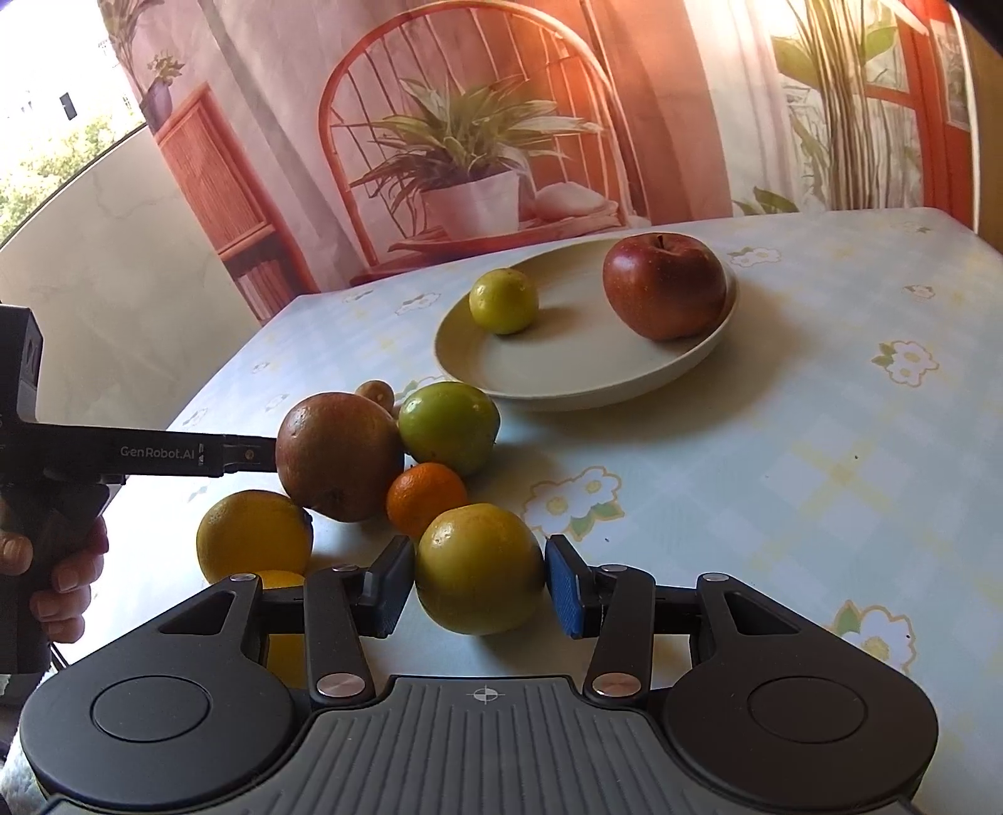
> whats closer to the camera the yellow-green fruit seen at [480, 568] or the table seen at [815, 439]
The yellow-green fruit
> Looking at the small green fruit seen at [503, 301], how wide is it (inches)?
1.9 in
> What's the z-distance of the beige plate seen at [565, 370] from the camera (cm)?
26.7 cm
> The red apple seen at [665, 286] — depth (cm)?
21.4 cm
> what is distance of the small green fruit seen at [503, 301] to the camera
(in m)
0.300 m
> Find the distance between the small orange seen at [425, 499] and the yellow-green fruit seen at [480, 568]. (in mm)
80 mm
